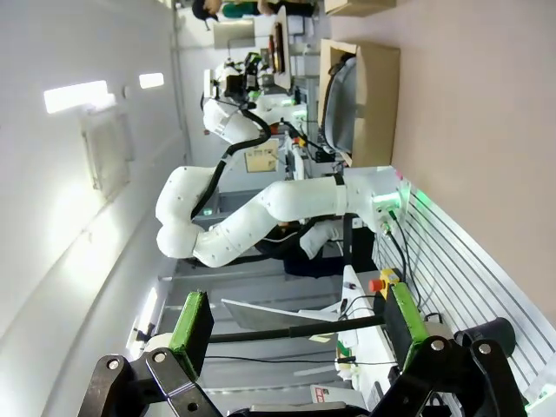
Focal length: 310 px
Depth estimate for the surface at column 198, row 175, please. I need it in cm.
96.0 centimeters
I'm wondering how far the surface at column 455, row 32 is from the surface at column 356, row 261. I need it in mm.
2264 millimeters
